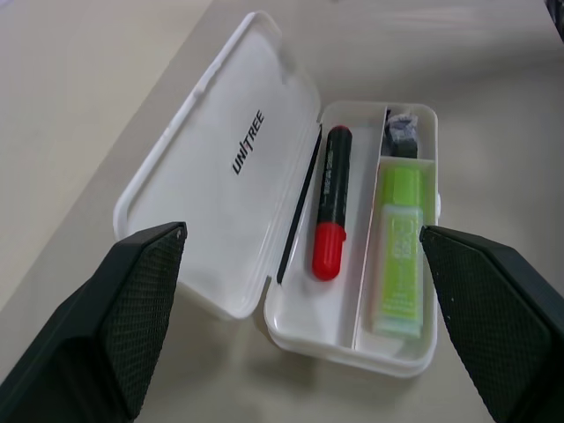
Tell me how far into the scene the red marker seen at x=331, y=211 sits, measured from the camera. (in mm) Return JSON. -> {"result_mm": 210}
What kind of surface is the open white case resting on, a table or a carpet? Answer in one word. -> Table
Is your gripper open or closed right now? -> It is open
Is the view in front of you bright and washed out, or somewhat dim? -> Somewhat dim
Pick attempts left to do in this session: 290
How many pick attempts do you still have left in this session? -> 290 pick attempts
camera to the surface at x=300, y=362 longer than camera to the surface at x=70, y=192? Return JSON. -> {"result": false}
